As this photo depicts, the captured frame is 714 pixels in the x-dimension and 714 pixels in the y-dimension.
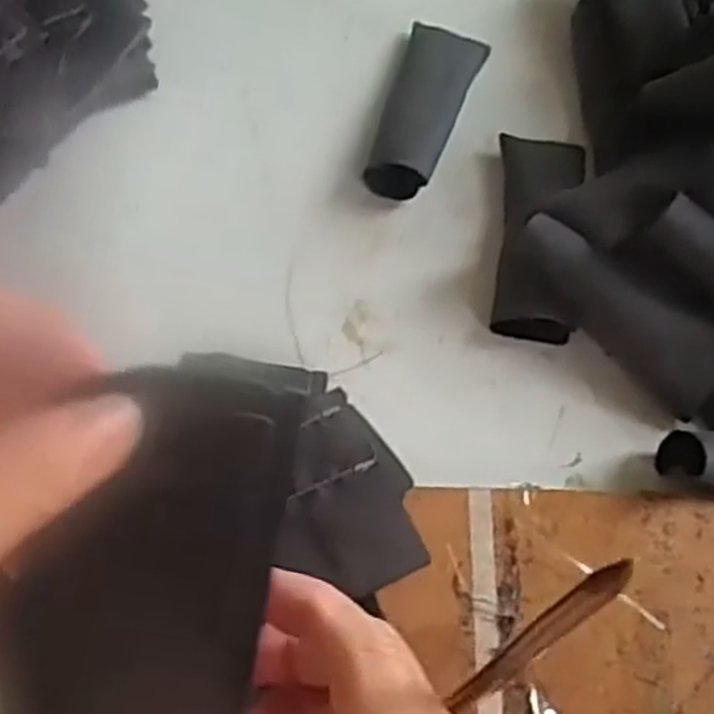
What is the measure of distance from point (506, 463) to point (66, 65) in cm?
28.8

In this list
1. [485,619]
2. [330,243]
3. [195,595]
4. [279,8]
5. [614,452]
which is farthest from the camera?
[279,8]

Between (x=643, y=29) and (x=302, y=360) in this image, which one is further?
(x=643, y=29)

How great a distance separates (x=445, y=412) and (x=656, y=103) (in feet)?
0.56

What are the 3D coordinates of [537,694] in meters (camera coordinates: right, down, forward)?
(0.068, 0.127, 0.333)

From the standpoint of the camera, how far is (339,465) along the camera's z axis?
35.4 centimetres

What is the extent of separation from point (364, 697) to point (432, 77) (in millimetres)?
336

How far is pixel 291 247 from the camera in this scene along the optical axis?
428 mm

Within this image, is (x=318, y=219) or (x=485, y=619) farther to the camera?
(x=318, y=219)

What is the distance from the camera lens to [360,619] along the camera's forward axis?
213 millimetres

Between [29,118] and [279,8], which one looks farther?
[279,8]

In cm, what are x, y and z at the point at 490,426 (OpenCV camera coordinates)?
(5.9, 3.1, 39.3)

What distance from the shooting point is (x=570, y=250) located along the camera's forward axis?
387 millimetres

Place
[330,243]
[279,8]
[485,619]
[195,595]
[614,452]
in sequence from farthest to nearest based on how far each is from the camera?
[279,8], [330,243], [614,452], [485,619], [195,595]

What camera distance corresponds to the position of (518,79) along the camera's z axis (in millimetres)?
468

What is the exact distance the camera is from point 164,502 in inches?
7.44

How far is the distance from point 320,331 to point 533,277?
0.10 meters

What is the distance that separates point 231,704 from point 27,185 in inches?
12.11

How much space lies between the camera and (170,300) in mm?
410

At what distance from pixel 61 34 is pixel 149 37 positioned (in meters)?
0.05

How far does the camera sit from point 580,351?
1.342 feet

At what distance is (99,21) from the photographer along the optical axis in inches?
17.66

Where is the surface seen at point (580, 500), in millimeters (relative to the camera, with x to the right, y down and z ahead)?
(91, 59, 368)
